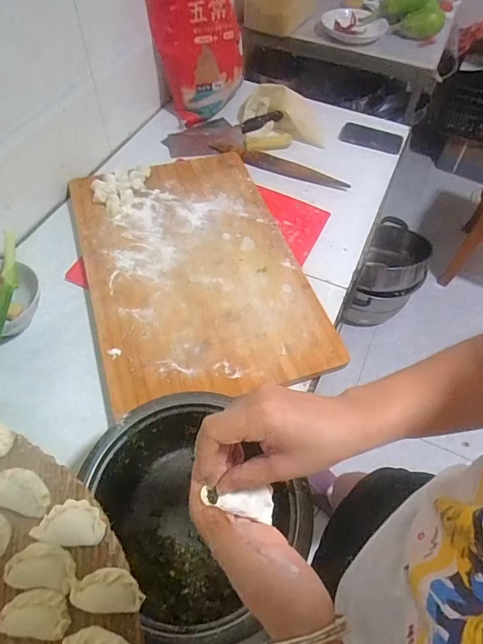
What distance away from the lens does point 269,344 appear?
69.2 cm

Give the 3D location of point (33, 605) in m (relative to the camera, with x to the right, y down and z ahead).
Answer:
(-0.164, 0.225, 0.338)

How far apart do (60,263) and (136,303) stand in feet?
0.65

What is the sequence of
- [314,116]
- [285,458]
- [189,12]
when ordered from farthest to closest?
[314,116] > [189,12] > [285,458]

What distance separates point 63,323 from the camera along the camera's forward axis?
72.0 cm

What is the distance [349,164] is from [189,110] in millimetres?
426

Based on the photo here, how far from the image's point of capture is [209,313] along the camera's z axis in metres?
0.72

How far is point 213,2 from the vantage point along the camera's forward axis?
954mm

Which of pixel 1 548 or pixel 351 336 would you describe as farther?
pixel 351 336

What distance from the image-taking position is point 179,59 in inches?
40.50

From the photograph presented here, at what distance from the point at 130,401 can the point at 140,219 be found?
395mm

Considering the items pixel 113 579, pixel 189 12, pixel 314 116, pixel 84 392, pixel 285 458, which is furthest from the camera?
pixel 314 116

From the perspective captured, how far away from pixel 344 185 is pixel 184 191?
364 millimetres

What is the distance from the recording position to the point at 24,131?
796 mm

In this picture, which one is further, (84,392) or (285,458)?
(84,392)

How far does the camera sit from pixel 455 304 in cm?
169.2

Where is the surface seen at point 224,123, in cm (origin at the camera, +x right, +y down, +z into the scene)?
(-4.4, -51.1, 109.7)

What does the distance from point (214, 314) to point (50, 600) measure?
0.46 m

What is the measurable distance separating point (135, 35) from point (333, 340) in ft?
2.74

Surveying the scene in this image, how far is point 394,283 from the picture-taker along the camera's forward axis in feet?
4.63

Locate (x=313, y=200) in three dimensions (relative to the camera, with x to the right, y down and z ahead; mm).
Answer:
(159, -270, 946)

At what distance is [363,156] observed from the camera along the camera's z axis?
3.446 feet

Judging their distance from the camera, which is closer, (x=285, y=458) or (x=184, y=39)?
(x=285, y=458)
